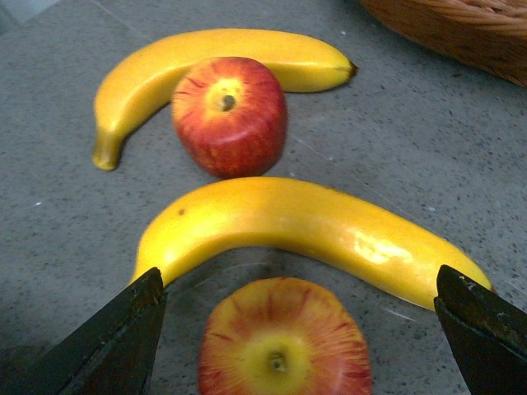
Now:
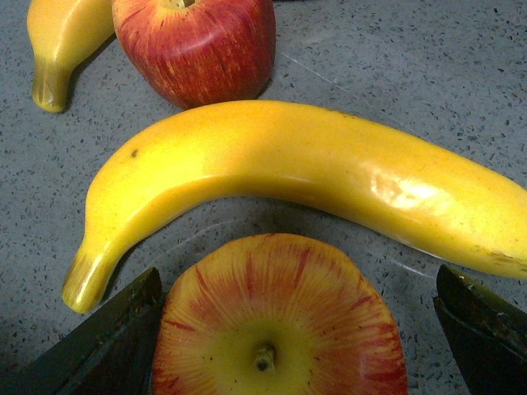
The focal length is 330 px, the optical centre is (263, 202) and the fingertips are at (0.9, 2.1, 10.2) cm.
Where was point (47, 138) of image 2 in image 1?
[99, 190]
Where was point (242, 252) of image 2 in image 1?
[264, 289]
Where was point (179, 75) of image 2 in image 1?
[219, 157]
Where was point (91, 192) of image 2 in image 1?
[144, 239]
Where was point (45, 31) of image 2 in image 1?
[108, 109]
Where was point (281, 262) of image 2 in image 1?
[290, 297]
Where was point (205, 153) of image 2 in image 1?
[235, 215]
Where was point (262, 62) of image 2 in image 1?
[277, 147]
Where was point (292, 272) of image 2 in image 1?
[298, 304]
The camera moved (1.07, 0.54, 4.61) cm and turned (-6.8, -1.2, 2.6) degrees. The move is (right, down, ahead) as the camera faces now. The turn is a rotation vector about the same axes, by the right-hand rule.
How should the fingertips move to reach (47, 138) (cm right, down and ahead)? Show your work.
Match in image 1: (99, 190)
Lens distortion: small
Without the rotation = (99, 190) rotated by (6.8, 1.2, -2.6) degrees = (105, 158)
Shift in x = 105 − 47 = 58 px
Pixels from centre = 105 − 263 = -158 px
Depth = (focal length × move right − pixels from centre × move ahead) / shift = (330 × 1.07 − (-158) × 4.61) / 58 = (353.1 − (-728.38)) / 58 = 1081.48 / 58 = 18.6 cm
Right of the camera ≈ -12.4 cm
Down from the camera ≈ -3.6 cm
From the fingertips = (right, down, depth) − fingertips = (-12.4, -3.6, 18.6) − (0.9, 2.1, 10.2) = (-13.3, -5.7, 8.4) cm
Would closing now pinch that exact spot? no
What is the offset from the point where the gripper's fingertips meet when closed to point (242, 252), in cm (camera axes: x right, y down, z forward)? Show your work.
Match in image 1: (264, 289)
Lens distortion: small
Without the rotation = (264, 289) rotated by (6.8, 1.2, -2.6) degrees = (274, 248)
Shift in x = 274 − 242 = 32 px
Pixels from centre = 274 − 263 = 11 px
Depth = (focal length × move right − pixels from centre × move ahead) / shift = (330 × 1.07 − 11 × 4.61) / 32 = (353.1 − 50.71) / 32 = 302.39 / 32 = 9.4 cm
Right of the camera = (x − centre x) × depth / focal length = (242 − 263) × 9.4 / 330 = -0.6 cm
Down from the camera = (y − centre y) × depth / focal length = (252 − 202) × 9.4 / 330 = 1.4 cm
From the fingertips = (right, down, depth) − fingertips = (-0.6, 1.4, 9.4) − (0.9, 2.1, 10.2) = (-1.5, -0.7, -0.8) cm
Would closing now pinch that exact spot? yes
